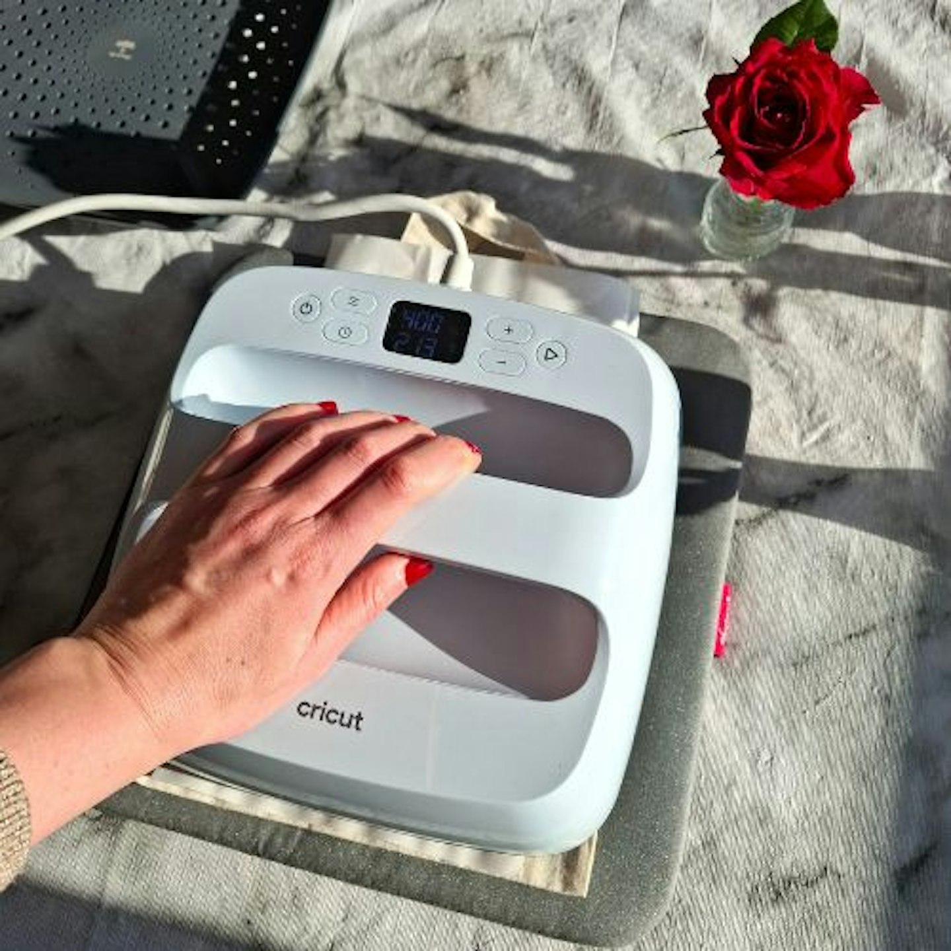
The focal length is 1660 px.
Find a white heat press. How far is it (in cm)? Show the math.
Pixel: (501, 548)
Endpoints: (378, 277), (539, 847)
Apparent size = sqrt((539 - 378)^2 + (847 - 277)^2) = 592 px
Physical size ≈ 27.6 cm
Depth = focal length * physical size / apparent size = 1660 * 27.6 / 592 = 77.4 cm
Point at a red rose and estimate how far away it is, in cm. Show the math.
Pixel: (788, 123)
Endpoints: (778, 40), (797, 207)
Apparent size = sqrt((797 - 778)^2 + (207 - 40)^2) = 168 px
Physical size ≈ 8.1 cm
Depth = focal length * physical size / apparent size = 1660 * 8.1 / 168 = 80.0 cm
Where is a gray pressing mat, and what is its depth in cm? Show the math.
Pixel: (658, 733)
Endpoints: (416, 895), (749, 376)
Apparent size = sqrt((749 - 416)^2 + (895 - 376)^2) = 617 px
Physical size ≈ 31.8 cm
Depth = focal length * physical size / apparent size = 1660 * 31.8 / 617 = 85.6 cm
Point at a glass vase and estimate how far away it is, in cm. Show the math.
Pixel: (743, 224)
Endpoints: (701, 216), (788, 232)
Apparent size = sqrt((788 - 701)^2 + (232 - 216)^2) = 88 px
Physical size ≈ 5.2 cm
Depth = focal length * physical size / apparent size = 1660 * 5.2 / 88 = 98.1 cm
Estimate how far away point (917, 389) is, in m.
0.957
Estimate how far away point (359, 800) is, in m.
0.750
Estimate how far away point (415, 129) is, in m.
1.044
